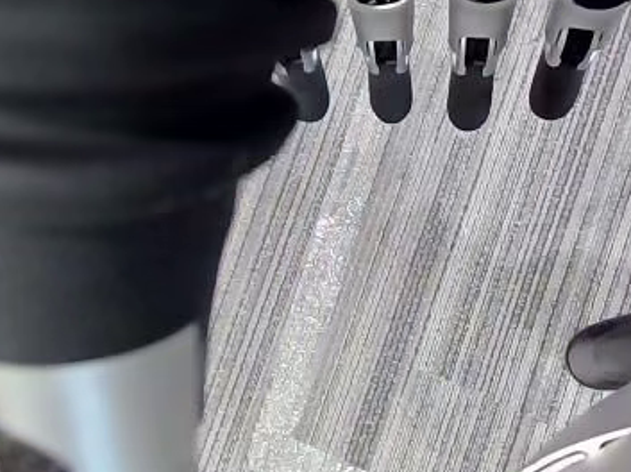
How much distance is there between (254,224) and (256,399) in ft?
0.65

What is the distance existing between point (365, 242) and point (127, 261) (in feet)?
1.81

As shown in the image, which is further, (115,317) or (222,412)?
(222,412)

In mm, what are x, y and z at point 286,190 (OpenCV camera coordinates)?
(-31, -54, 630)

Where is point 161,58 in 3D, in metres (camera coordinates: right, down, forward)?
(-0.014, -0.016, 0.050)

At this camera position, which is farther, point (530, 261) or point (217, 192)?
point (530, 261)

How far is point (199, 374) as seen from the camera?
0.212 ft

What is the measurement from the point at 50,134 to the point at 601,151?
58.3cm

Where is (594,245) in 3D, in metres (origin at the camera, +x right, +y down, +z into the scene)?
(0.288, 0.010, 0.528)

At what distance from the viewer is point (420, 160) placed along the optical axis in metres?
0.58

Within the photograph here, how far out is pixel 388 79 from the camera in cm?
18.4

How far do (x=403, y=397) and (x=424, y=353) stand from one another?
2.09 inches

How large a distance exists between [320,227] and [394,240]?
0.282 feet

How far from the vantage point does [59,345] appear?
5.5 cm

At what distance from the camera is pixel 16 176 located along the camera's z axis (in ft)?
0.17

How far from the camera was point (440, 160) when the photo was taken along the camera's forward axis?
57.7 cm

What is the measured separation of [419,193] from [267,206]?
179 mm

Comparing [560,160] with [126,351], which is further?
[560,160]

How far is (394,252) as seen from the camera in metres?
0.59

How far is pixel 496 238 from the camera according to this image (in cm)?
55.6

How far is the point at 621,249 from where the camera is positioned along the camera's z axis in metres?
0.52
